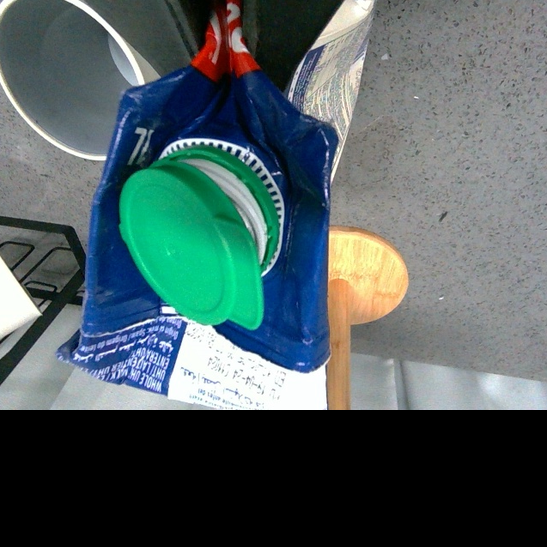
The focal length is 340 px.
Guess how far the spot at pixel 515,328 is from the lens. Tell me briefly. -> Looks like 35.1 cm.
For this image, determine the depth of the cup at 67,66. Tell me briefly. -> 20.4 cm.
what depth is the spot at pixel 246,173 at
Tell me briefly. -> 6.1 cm.
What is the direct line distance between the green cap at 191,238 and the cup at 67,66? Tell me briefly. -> My estimate is 20.4 cm.
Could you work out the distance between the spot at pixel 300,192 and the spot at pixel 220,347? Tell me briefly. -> Best guess: 4.1 cm.
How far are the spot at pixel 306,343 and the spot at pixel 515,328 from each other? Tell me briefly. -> Roughly 38.6 cm in a straight line.
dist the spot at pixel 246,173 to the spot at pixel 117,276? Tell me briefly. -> Looks like 3.5 cm.
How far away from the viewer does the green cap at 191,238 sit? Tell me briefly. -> Somewhere near 5.7 cm.
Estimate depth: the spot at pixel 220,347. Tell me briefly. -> 7.9 cm.
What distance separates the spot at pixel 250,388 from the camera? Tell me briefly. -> It's 7.6 cm away.
